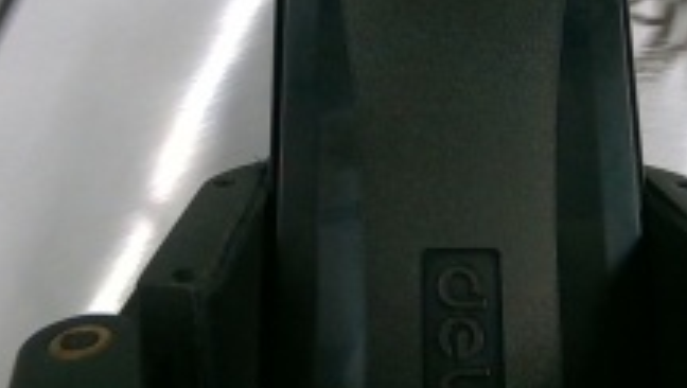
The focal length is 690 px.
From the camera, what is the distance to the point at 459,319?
77 millimetres

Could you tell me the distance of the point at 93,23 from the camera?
0.129 meters

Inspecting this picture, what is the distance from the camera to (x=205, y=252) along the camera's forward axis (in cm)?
7.0

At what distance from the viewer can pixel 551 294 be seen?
0.253 ft

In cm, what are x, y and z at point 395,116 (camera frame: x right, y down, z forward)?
(0.6, -0.9, 8.2)

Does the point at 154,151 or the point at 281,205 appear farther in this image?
the point at 154,151

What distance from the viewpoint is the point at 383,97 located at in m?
0.083

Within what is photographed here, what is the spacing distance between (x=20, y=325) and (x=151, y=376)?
6.9 centimetres

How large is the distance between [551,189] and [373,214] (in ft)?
0.069

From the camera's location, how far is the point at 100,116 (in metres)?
0.126

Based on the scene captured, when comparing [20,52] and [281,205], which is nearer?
[281,205]

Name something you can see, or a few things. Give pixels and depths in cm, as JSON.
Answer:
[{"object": "black block-shaped eraser", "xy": [453, 77], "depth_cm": 8.3}]

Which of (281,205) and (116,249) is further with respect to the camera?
(116,249)

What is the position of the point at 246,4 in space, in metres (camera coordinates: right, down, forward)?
(-0.018, -0.035, 0.128)

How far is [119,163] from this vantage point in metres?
0.125

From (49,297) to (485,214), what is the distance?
8.0 centimetres

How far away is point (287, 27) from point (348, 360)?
0.133 feet

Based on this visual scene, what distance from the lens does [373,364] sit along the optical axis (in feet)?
0.251
